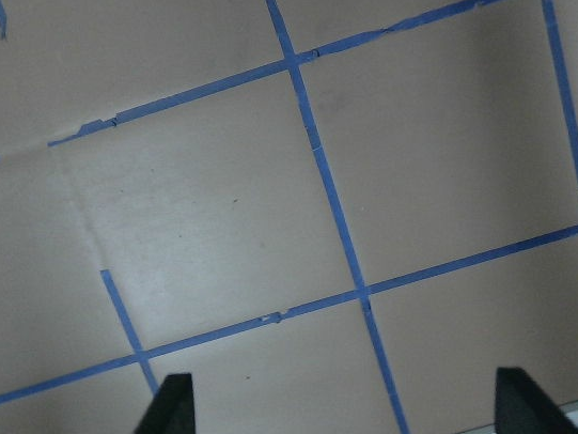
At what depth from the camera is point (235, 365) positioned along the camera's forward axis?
1.773ft

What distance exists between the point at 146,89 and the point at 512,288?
41.4 cm

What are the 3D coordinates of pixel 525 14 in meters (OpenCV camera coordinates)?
(0.215, -0.185, 0.441)

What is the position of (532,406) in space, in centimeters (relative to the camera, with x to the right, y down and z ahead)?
(6.0, 4.6, 12.1)

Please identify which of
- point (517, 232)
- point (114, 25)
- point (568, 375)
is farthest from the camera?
point (568, 375)

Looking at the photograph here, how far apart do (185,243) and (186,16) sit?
0.218 metres

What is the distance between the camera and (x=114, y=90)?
1.558 feet

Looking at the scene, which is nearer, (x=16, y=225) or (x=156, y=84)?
(x=156, y=84)

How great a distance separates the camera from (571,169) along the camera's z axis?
473 mm

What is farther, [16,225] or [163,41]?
[16,225]

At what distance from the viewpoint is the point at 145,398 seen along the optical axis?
1.820 feet

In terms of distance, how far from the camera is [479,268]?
19.77 inches

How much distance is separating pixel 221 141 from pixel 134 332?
22.6 cm

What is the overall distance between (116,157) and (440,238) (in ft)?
1.085

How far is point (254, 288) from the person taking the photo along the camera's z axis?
51.8cm

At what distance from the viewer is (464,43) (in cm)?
44.9

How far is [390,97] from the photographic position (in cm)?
46.4

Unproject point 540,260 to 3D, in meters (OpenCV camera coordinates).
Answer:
(0.254, 0.044, 0.497)

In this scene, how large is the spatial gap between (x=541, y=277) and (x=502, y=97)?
0.615 feet

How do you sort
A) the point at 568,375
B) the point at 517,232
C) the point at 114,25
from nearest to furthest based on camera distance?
1. the point at 114,25
2. the point at 517,232
3. the point at 568,375

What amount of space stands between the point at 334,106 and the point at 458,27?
13.3cm

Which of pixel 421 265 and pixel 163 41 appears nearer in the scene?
pixel 163 41

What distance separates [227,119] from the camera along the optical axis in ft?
1.563
